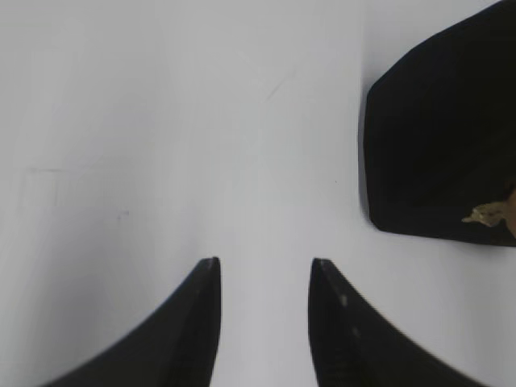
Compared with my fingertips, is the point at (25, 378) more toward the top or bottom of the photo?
bottom

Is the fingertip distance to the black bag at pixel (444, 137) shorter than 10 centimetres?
no

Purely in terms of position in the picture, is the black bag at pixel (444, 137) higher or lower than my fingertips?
higher

